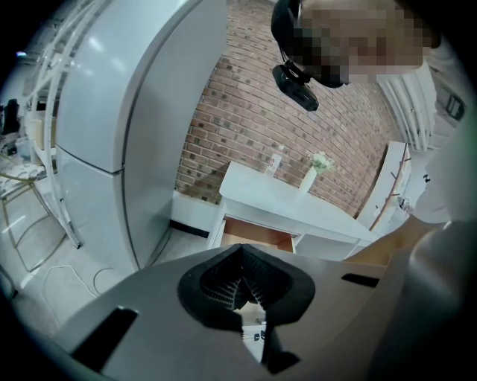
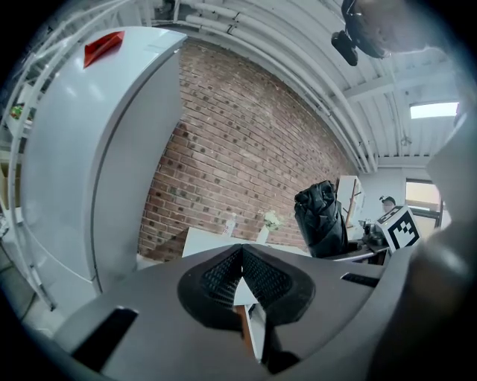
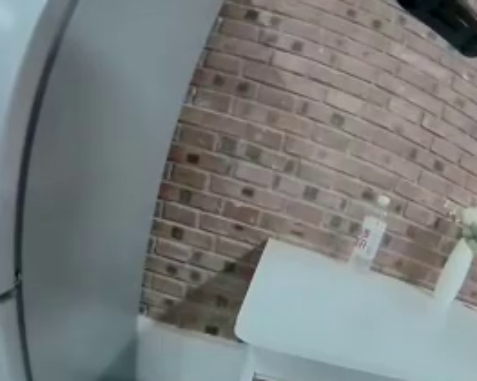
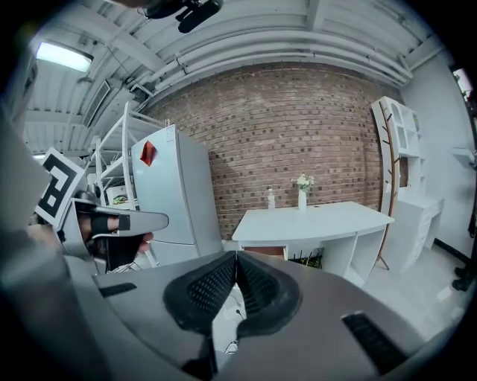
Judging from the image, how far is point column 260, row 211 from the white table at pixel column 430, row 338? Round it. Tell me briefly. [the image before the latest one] Straight line: 0.57m.
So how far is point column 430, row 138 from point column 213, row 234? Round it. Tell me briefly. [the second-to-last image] It comes to 0.74m.
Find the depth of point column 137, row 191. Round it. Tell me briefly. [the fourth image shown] 0.74m.
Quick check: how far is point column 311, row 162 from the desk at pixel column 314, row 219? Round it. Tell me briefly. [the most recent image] The distance is about 0.59m.
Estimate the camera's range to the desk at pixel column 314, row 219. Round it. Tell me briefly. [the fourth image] 0.74m or so.
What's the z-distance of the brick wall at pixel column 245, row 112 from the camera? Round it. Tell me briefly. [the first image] Roughly 0.67m from the viewpoint.
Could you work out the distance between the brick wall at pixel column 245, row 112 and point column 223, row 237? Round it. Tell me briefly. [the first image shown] Around 0.76m, point to point.
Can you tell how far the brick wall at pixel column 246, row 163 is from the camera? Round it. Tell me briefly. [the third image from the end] Estimated at 0.89m.
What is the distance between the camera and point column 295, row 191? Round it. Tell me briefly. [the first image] 0.67m, roughly.
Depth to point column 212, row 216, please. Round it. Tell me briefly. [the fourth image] Roughly 1.10m.
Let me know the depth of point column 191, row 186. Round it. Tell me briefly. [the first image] Roughly 0.83m from the viewpoint.
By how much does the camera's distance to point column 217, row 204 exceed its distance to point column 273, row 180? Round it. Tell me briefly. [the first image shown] My estimate is 0.20m.
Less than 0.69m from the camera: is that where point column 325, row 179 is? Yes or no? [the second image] no
